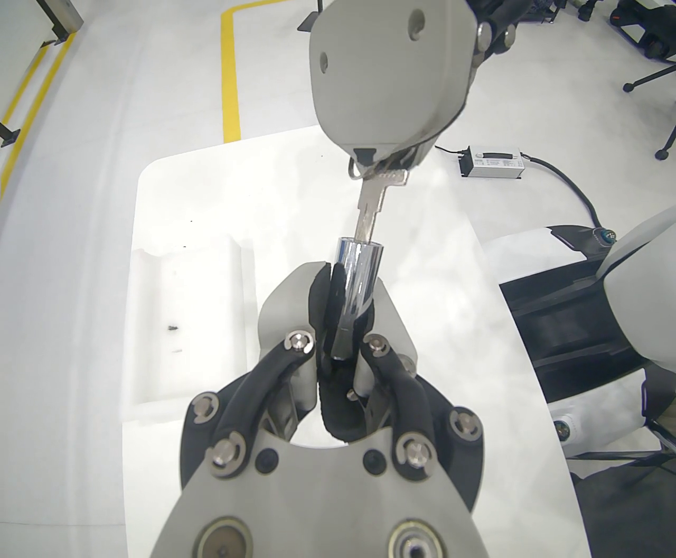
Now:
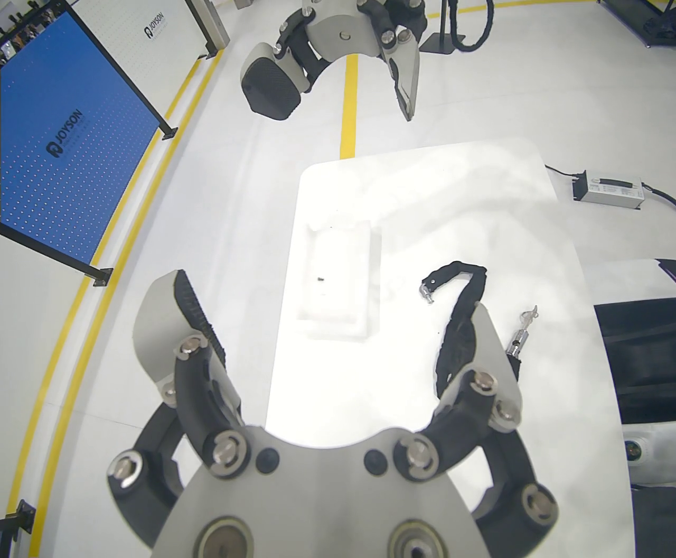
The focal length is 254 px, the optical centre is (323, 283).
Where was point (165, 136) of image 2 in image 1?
[4, 142]
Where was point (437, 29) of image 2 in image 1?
[315, 8]
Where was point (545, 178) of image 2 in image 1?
[434, 160]
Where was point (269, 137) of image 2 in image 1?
[135, 129]
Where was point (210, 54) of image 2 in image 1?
[59, 39]
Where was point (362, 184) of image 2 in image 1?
[222, 182]
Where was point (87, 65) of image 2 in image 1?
out of view
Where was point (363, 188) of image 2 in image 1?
[224, 188]
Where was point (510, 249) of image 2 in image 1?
[408, 248]
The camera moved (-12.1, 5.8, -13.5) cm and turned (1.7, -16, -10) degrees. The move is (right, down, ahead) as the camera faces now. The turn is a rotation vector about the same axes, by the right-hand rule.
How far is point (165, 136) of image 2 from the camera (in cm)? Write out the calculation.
Match in image 1: (4, 142)
Lens distortion: too large to triangulate
Estimated depth ≈ 237.1 cm
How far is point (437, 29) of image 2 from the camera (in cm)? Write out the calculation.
Match in image 1: (315, 8)
Lens distortion: too large to triangulate
Estimated depth ≈ 196.0 cm
